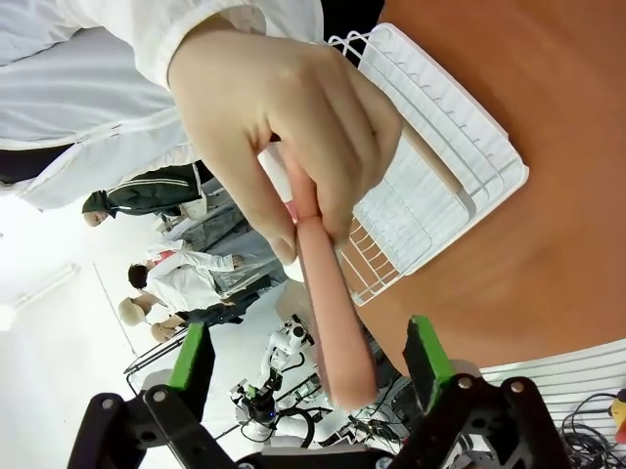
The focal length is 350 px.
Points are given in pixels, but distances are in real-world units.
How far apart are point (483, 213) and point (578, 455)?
71.5 centimetres

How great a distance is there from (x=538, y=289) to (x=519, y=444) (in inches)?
19.52

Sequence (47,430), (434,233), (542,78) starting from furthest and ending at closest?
1. (47,430)
2. (434,233)
3. (542,78)

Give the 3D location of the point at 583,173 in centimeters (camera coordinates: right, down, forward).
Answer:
(32.4, -8.2, 33.3)

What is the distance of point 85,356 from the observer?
12.407 feet

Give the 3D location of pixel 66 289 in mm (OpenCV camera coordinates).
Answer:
(-3439, 671, 4053)

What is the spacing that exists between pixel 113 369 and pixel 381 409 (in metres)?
3.59

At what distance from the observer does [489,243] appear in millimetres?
526

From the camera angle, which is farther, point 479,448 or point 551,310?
point 479,448

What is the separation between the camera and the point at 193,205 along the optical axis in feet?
10.93

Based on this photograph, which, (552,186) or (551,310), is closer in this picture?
(552,186)

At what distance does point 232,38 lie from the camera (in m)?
0.19

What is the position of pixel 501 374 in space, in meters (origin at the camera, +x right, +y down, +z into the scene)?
(0.473, 0.337, 0.766)

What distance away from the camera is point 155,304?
1.95 meters

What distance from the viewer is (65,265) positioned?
4162 millimetres

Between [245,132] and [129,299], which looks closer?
[245,132]

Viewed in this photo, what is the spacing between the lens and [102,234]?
4410mm

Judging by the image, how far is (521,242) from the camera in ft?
1.53

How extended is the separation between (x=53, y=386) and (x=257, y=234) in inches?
153.88

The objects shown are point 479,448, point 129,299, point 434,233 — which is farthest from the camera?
point 129,299

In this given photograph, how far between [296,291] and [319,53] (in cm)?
202.5

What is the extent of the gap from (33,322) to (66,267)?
96.3cm

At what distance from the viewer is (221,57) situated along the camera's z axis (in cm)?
18.3
